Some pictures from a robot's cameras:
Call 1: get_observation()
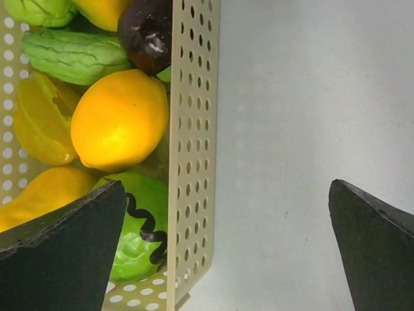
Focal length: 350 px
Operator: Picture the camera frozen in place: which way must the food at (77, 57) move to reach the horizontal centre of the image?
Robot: Right.
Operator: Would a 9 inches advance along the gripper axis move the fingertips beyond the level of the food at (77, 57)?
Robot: Yes.
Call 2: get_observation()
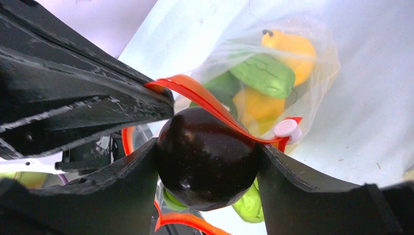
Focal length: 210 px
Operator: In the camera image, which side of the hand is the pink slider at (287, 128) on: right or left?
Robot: Right.
